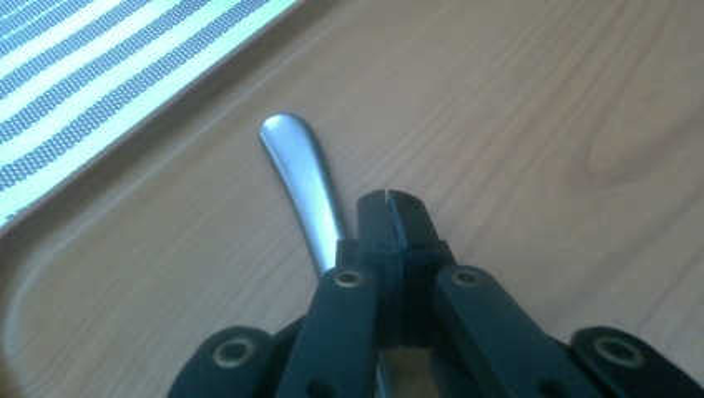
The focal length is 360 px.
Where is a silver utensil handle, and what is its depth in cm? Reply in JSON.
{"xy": [286, 136], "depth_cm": 12.7}
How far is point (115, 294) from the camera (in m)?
0.114
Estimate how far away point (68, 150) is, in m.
0.141
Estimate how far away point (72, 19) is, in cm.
16.7
